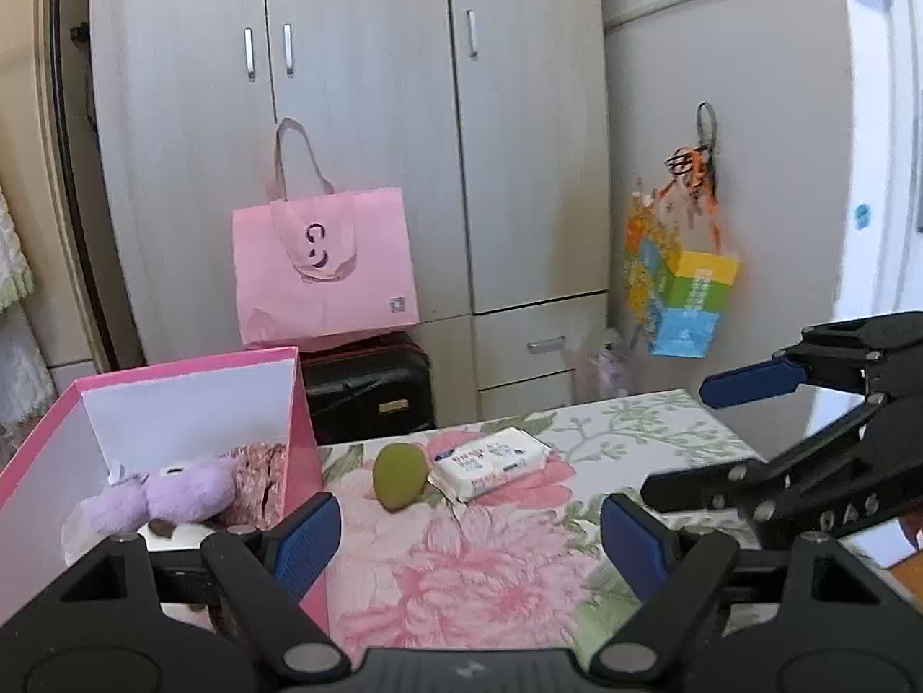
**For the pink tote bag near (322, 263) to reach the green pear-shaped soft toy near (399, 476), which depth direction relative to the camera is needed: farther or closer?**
closer

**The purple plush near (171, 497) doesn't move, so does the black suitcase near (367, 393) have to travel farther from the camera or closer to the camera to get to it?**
closer

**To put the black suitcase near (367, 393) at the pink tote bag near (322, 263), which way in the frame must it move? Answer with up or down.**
up

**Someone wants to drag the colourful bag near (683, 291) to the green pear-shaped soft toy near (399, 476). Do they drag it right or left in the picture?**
left

